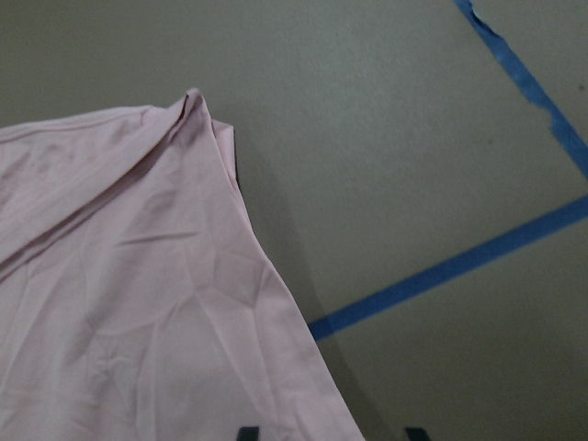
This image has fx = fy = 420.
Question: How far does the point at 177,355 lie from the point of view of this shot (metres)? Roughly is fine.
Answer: 0.23 metres.

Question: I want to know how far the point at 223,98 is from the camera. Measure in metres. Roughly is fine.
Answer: 0.28 metres.

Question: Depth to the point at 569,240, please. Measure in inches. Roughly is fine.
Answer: 8 inches.

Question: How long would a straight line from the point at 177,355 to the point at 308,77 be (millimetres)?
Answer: 182 millimetres.

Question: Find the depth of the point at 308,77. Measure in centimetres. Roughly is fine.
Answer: 27 centimetres.

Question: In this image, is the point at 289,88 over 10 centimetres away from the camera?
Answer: Yes.

